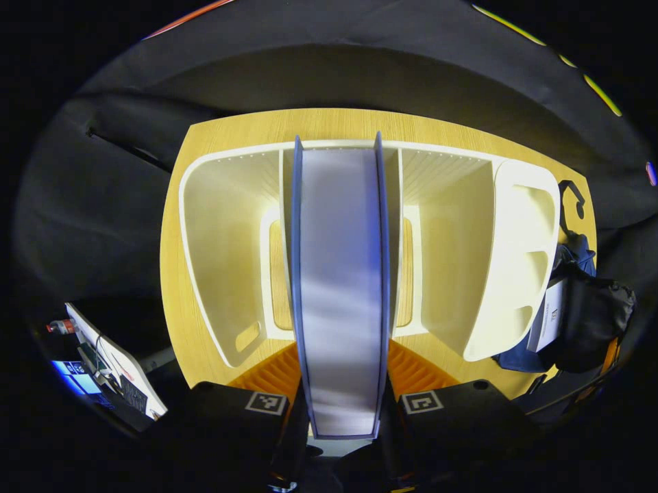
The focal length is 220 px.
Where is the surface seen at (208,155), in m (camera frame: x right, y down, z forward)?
(-0.092, -0.076, 0.131)

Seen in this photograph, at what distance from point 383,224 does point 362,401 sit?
108mm

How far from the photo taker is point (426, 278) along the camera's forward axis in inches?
11.27

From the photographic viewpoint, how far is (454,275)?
0.208 meters

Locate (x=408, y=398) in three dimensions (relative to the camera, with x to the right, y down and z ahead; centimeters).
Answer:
(2.9, 6.8, 6.0)

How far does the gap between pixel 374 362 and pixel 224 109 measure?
0.486 meters

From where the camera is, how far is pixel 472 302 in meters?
0.168

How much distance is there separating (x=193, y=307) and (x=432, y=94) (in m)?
0.557

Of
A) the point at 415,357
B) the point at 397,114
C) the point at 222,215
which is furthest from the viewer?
the point at 397,114

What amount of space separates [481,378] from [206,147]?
76.3 centimetres

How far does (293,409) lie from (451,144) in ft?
1.481

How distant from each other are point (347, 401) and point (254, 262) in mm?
231

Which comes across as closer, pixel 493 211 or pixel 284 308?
pixel 493 211

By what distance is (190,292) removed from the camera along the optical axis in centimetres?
30.6

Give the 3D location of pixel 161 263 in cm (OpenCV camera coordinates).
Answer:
(-30.8, 3.4, 30.8)

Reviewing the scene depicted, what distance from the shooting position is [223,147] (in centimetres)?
32.4

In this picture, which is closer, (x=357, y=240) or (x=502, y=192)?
(x=357, y=240)

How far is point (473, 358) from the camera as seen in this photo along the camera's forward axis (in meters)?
0.166

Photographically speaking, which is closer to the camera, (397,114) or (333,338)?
(333,338)

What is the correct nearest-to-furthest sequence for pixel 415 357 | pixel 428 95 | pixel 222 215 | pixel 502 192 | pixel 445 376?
pixel 445 376 → pixel 415 357 → pixel 502 192 → pixel 222 215 → pixel 428 95

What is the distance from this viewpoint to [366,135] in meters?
0.318

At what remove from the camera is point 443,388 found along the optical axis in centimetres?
6.1

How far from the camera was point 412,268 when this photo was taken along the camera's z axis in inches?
11.78
